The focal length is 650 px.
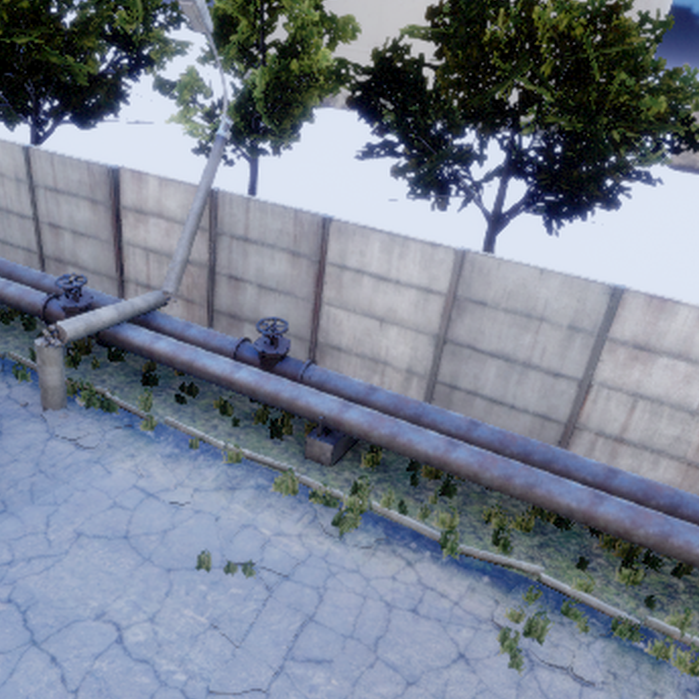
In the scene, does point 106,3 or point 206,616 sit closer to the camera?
point 206,616

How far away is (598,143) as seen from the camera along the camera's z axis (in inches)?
574

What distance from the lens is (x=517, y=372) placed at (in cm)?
1310

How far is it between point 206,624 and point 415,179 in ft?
37.6

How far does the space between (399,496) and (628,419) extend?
182 inches

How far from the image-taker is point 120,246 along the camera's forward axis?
1665 cm

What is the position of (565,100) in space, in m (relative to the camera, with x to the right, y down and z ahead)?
(4.62, -5.24, 15.01)

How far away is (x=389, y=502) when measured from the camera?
35.6 ft

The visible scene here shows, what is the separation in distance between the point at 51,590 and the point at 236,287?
862 cm

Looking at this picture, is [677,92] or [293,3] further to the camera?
[293,3]

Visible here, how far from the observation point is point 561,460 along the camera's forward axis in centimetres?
1109

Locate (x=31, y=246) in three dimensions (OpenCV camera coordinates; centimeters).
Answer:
(-892, -277, 1815)

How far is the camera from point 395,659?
821cm

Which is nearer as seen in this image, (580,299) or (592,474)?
(592,474)

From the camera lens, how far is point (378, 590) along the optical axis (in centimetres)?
932

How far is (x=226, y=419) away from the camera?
1313cm

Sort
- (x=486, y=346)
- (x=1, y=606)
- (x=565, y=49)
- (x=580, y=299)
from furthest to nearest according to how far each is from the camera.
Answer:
(x=565, y=49) > (x=486, y=346) > (x=580, y=299) > (x=1, y=606)

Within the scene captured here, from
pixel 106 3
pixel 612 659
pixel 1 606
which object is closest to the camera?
pixel 1 606

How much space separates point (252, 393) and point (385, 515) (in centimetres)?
344

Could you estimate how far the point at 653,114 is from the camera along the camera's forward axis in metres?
15.2

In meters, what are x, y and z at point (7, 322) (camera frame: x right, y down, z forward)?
(-8.48, -0.61, 15.79)

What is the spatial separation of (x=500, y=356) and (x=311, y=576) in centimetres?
607

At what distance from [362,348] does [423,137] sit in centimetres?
721
